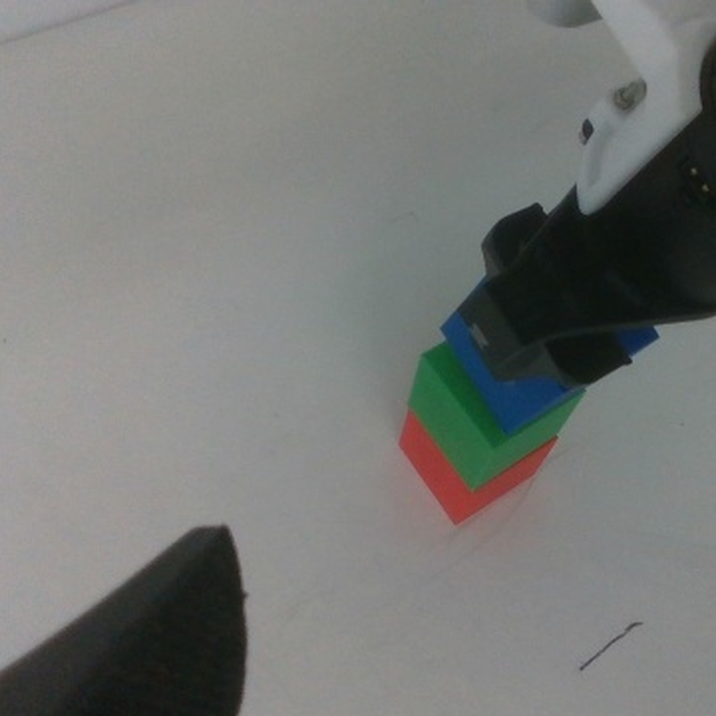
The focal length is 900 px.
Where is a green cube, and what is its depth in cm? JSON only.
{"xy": [482, 450], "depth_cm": 35.8}
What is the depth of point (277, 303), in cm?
50.4
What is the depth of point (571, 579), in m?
0.446
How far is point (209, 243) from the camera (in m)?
0.517
